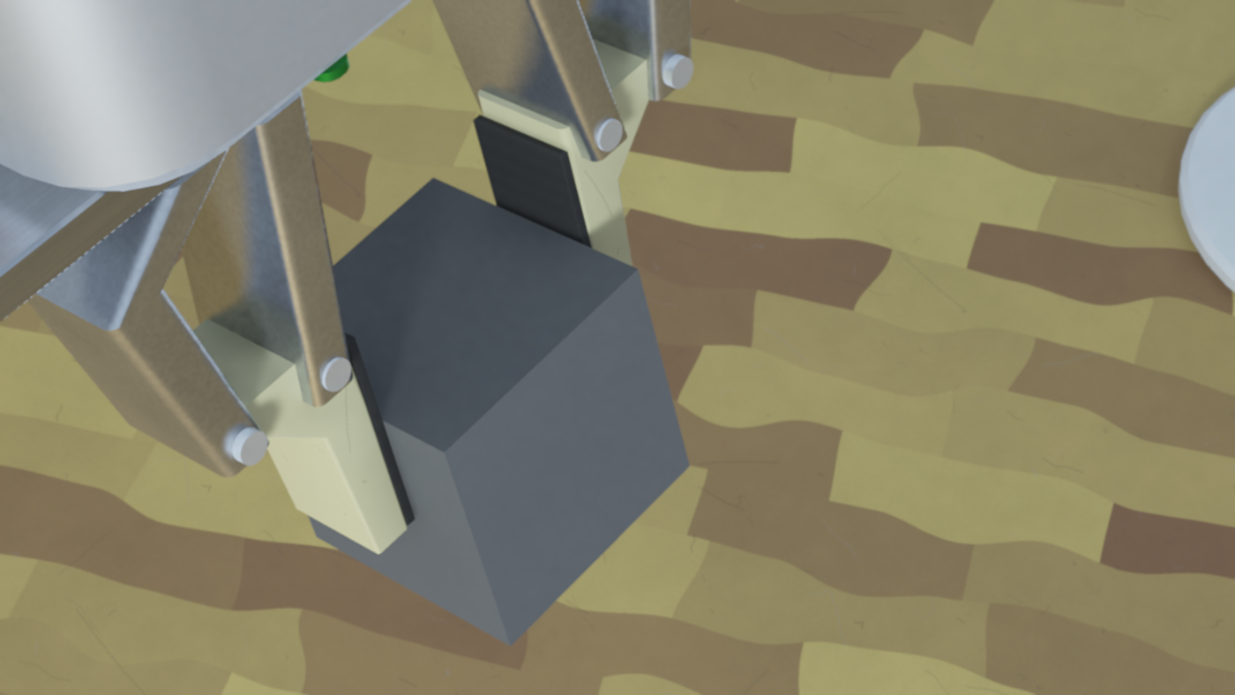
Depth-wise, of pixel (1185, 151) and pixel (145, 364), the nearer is pixel (145, 364).
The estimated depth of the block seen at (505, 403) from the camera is 39.1 centimetres.
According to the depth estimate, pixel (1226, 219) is 88.1 centimetres from the camera.
